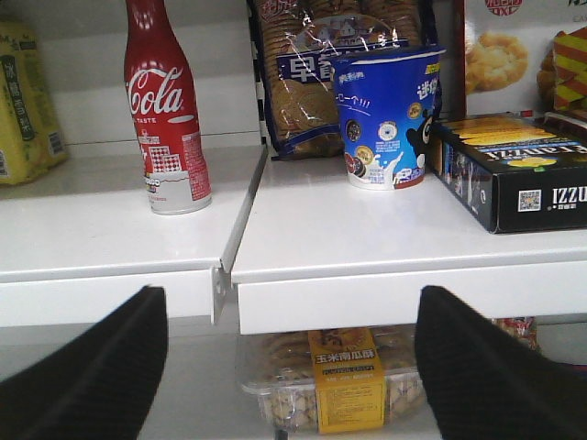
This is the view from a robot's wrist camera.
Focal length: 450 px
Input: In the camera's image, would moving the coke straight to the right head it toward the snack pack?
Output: yes
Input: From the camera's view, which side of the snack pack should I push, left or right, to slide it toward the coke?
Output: right
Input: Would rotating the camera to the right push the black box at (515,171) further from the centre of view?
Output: no
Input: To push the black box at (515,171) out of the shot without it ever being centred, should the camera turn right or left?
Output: left
